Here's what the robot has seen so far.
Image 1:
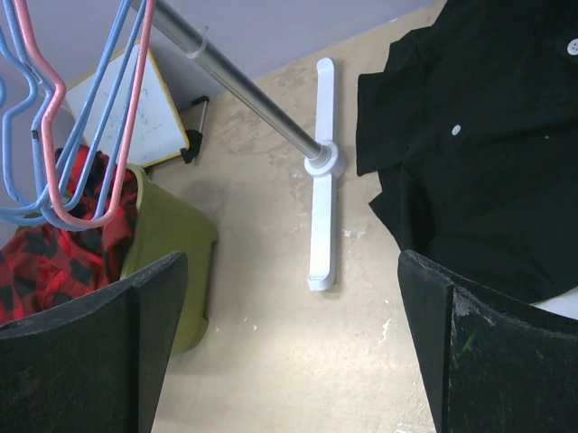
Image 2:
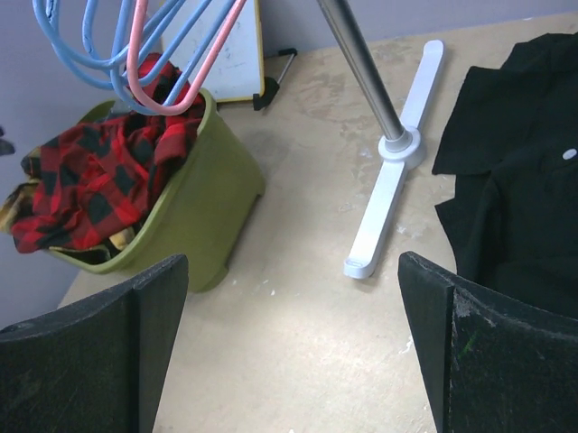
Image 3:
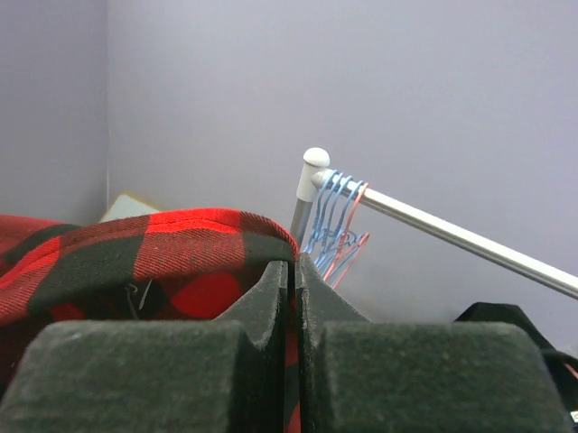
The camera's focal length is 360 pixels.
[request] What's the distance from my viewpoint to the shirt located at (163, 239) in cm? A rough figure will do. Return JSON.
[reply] {"estimate_cm": 14}
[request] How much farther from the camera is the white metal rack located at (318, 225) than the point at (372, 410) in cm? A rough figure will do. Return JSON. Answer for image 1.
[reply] {"estimate_cm": 9}
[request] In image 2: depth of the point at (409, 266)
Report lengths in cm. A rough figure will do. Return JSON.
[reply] {"estimate_cm": 14}
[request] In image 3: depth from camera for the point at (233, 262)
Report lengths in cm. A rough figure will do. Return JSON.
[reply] {"estimate_cm": 13}
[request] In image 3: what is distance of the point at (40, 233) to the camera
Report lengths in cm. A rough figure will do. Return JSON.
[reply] {"estimate_cm": 16}
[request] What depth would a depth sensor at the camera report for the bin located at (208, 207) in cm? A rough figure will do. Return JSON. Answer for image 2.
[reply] {"estimate_cm": 46}
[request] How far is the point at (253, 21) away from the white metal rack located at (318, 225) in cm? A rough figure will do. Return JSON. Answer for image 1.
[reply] {"estimate_cm": 37}
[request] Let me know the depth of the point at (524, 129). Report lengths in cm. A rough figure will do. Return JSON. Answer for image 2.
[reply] {"estimate_cm": 40}
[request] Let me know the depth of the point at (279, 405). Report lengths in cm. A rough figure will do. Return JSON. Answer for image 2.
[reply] {"estimate_cm": 40}
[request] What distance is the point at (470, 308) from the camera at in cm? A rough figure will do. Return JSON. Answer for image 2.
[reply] {"estimate_cm": 9}
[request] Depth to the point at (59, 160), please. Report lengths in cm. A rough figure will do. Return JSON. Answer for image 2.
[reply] {"estimate_cm": 53}
